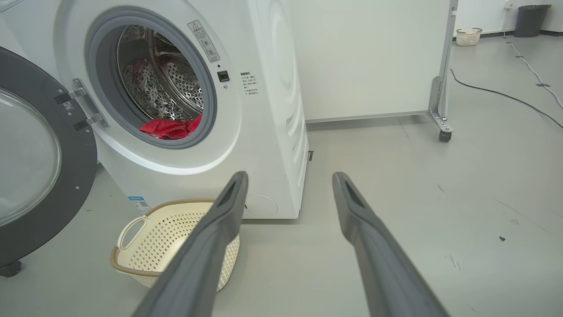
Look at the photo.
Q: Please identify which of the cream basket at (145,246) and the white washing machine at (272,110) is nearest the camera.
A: white washing machine
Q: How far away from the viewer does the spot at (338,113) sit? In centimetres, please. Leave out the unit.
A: 91.8
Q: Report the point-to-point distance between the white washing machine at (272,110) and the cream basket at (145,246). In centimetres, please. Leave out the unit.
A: 48.0
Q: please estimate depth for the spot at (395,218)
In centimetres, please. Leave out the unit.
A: 56.8
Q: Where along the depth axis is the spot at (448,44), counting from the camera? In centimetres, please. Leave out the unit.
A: 70.0
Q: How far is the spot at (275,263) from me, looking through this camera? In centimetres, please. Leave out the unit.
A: 53.3
